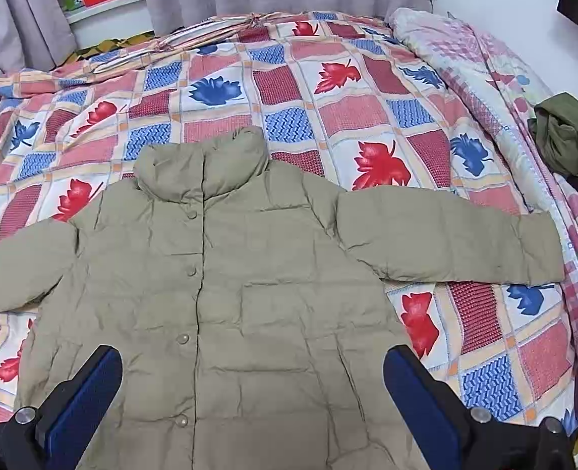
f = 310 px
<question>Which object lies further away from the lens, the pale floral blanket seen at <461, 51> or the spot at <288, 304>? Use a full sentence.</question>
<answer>Given the pale floral blanket seen at <461, 51> and the spot at <288, 304>, the farther one from the lens is the pale floral blanket seen at <461, 51>.</answer>
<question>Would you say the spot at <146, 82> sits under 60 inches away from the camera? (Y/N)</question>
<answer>Y</answer>
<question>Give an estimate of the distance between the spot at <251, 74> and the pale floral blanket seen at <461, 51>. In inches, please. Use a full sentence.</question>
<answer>A straight line from the spot at <251, 74> to the pale floral blanket seen at <461, 51> would be 26.0 inches long.</answer>
